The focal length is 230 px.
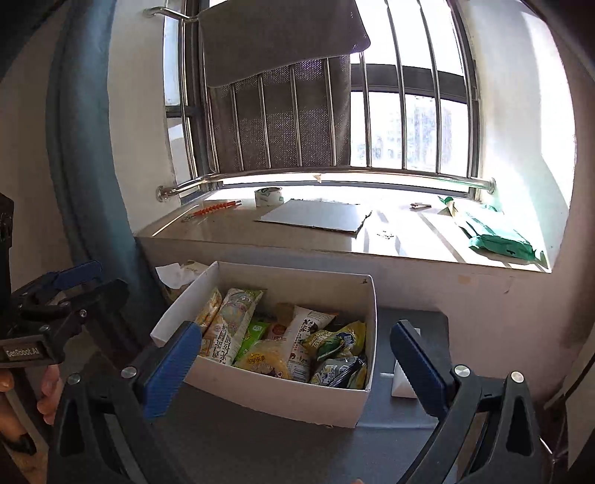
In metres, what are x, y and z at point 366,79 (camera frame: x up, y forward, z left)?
(0.597, 0.568, -0.247)

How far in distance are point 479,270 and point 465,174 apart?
51.9 cm

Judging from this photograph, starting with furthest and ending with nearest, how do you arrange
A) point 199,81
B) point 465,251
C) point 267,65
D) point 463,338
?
point 199,81 → point 267,65 → point 463,338 → point 465,251

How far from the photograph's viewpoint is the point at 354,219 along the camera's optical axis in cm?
55.3

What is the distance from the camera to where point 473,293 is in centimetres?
36.7

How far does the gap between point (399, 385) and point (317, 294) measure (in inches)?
8.12

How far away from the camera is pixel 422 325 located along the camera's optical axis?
15.35 inches

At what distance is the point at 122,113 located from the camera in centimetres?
49.2

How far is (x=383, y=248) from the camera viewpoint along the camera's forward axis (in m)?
0.42

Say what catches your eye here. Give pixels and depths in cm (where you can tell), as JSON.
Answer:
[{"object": "white cardboard box", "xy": [282, 398], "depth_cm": 22.8}, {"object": "small white block", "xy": [403, 379]}]

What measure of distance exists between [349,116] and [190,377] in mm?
852

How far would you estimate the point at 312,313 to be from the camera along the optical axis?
0.36m

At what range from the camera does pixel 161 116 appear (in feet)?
2.22

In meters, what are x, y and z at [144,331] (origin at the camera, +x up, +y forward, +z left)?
(-0.257, 0.651, 0.519)

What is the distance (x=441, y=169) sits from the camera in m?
0.66

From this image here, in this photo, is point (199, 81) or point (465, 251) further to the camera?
point (199, 81)

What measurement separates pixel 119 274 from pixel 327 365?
25.49 inches

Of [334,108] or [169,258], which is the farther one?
[334,108]
